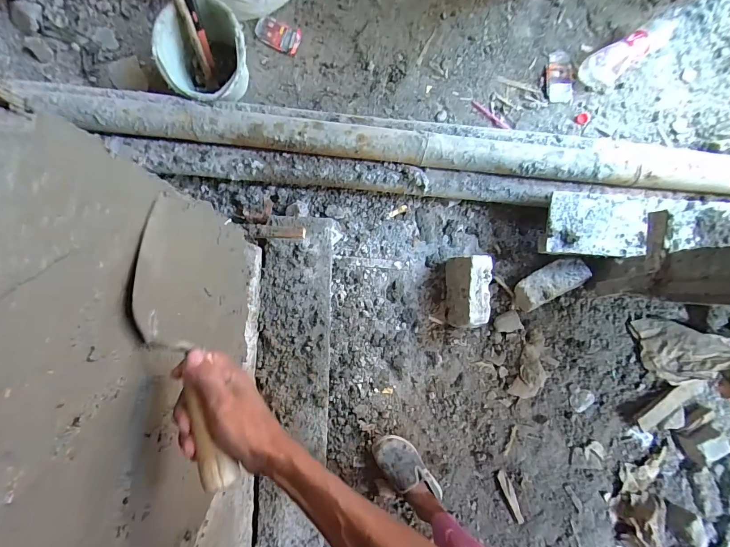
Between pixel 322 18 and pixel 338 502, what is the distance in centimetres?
127.7

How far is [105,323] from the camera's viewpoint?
302 millimetres

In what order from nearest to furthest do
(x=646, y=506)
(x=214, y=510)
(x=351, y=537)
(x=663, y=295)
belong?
(x=351, y=537) → (x=214, y=510) → (x=663, y=295) → (x=646, y=506)

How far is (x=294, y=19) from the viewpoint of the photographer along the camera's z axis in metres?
1.091

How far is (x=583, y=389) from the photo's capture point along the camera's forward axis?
3.609 ft

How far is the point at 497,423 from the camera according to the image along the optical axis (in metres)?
1.091

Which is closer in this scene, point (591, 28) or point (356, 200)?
point (356, 200)

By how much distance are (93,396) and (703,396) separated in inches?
63.97

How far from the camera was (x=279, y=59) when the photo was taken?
1.081 m

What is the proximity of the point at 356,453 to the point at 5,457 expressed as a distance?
944 millimetres

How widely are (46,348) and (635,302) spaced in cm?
137.0

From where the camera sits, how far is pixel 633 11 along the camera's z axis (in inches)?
46.73

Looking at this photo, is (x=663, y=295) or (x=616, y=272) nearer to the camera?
(x=663, y=295)

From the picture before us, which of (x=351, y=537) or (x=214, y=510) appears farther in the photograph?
(x=214, y=510)

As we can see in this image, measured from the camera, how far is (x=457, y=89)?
3.662 feet

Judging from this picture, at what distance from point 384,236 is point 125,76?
0.894 metres

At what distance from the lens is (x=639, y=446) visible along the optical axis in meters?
1.144

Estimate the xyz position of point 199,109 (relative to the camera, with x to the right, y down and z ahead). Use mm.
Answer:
(-402, -397, 858)

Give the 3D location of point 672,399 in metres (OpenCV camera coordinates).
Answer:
(0.976, 0.398, 1.128)

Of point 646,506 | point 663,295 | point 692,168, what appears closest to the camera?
point 663,295

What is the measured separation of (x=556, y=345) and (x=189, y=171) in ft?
3.845

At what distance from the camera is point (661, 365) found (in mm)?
1114

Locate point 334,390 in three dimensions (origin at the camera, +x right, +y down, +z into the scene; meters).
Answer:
(-0.088, 0.334, 1.013)
